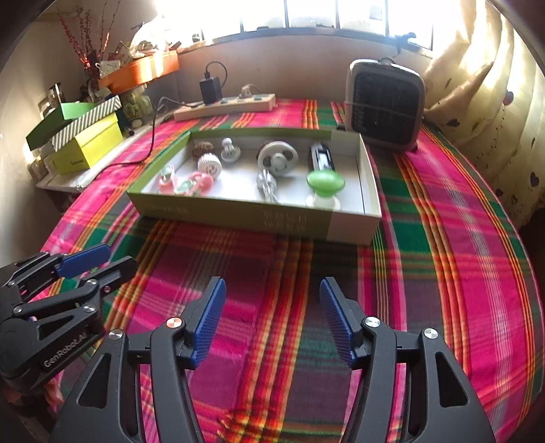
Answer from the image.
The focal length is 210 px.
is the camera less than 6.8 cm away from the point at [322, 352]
No
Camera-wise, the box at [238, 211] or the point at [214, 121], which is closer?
The nearer one is the box at [238, 211].
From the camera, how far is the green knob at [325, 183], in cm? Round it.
Roughly 16 cm from the viewpoint.
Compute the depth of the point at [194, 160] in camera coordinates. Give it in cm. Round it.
Looks like 27 cm.
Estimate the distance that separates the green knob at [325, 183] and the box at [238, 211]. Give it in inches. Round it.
I get 3 in.
